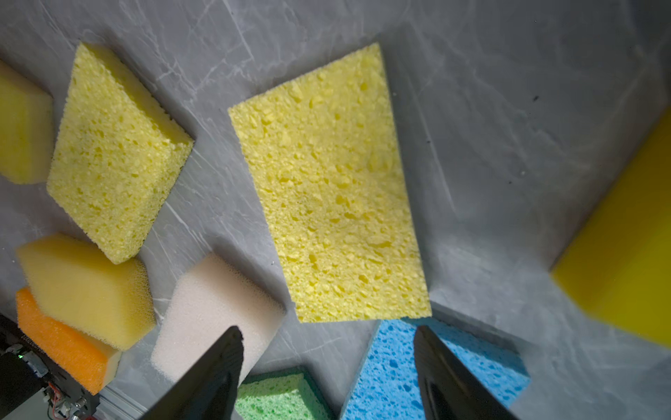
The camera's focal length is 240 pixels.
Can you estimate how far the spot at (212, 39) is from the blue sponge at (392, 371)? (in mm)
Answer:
About 204 millimeters, straight-line.
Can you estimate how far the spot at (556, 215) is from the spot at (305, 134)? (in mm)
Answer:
About 118 millimeters, straight-line.
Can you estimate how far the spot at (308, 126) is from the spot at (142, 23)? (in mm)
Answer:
About 117 millimeters, straight-line.
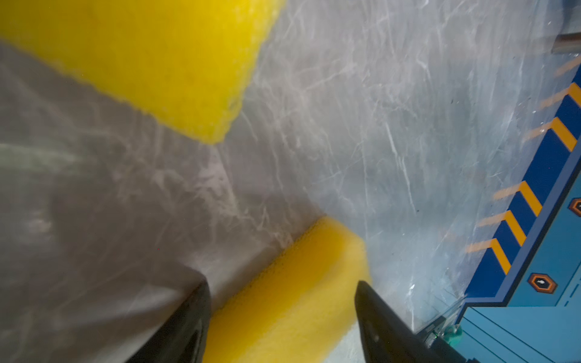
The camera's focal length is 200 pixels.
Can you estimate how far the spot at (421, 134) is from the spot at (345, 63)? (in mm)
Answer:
About 102 millimeters, straight-line.
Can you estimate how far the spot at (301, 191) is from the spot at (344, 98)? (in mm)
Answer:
About 51 millimeters, straight-line.
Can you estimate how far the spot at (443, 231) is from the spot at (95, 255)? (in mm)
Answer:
About 352 millimeters, straight-line.
